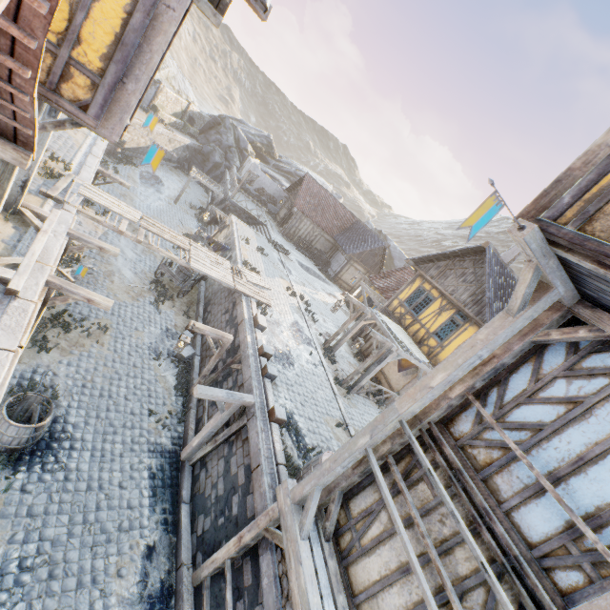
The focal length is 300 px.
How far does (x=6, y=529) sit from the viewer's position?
6.07m

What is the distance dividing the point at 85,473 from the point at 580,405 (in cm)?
1037

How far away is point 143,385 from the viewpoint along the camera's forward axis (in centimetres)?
1082

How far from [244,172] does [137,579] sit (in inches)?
1395

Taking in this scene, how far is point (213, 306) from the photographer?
51.2ft

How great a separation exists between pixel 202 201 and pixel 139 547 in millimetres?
31243

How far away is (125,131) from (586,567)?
899 centimetres

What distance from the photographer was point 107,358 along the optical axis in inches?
419

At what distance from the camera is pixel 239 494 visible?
7594 millimetres

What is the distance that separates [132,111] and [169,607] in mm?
9865

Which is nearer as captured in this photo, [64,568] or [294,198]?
[64,568]

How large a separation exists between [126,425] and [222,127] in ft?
132

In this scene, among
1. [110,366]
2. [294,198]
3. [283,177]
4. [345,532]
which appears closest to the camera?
[345,532]

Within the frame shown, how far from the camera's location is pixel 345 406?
40.9ft

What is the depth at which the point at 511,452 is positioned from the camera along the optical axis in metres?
4.42

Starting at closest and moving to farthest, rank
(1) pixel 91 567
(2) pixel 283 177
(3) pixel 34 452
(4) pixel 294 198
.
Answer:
(1) pixel 91 567 < (3) pixel 34 452 < (4) pixel 294 198 < (2) pixel 283 177

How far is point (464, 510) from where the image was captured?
4.55 m

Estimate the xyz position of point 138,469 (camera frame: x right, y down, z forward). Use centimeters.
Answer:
(-471, 465, 863)

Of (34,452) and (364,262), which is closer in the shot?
(34,452)

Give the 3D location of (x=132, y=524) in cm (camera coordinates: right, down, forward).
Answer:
(-424, 539, 748)

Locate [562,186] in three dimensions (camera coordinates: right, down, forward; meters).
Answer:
(3.12, -1.44, 3.70)

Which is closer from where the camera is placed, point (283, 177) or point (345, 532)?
point (345, 532)

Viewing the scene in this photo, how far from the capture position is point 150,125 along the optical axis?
27.7ft
